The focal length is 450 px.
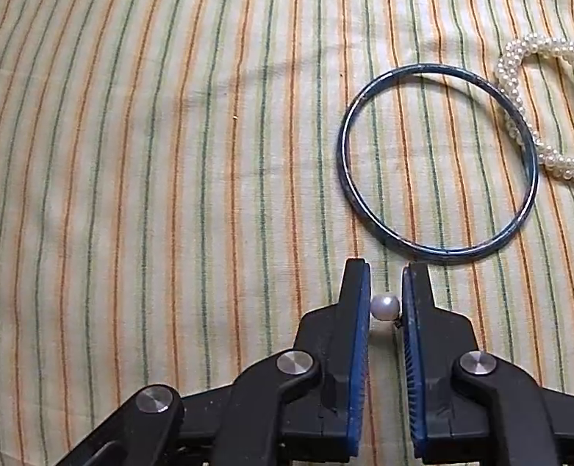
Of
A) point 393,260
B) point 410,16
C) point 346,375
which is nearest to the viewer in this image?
point 346,375

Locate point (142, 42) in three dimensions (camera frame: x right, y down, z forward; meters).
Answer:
(-0.057, -0.067, 0.152)

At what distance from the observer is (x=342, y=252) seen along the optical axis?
137 millimetres

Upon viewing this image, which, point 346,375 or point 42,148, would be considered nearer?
point 346,375

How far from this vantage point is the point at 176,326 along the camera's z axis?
130 mm

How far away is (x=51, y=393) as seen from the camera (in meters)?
0.123

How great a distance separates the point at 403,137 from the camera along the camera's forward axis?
0.478ft

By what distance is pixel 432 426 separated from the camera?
0.231 feet

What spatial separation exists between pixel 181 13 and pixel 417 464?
175 millimetres

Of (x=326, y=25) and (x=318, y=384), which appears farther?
(x=326, y=25)

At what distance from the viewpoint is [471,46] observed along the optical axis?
0.155 m

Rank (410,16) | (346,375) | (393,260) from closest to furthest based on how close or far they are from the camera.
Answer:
(346,375) < (393,260) < (410,16)

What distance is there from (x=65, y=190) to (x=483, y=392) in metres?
0.133

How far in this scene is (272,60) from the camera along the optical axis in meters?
0.151

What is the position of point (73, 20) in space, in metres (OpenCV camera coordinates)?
(-0.090, -0.079, 0.154)

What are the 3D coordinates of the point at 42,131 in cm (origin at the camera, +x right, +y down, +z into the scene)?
(-8.9, -3.1, 14.2)

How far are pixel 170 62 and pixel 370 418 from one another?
0.134m

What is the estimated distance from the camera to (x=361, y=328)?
0.094 m

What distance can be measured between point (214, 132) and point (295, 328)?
6.6cm

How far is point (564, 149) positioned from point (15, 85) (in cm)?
21.4

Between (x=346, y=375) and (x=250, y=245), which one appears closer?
(x=346, y=375)

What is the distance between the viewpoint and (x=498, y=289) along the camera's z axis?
0.134 metres

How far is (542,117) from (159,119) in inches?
5.55
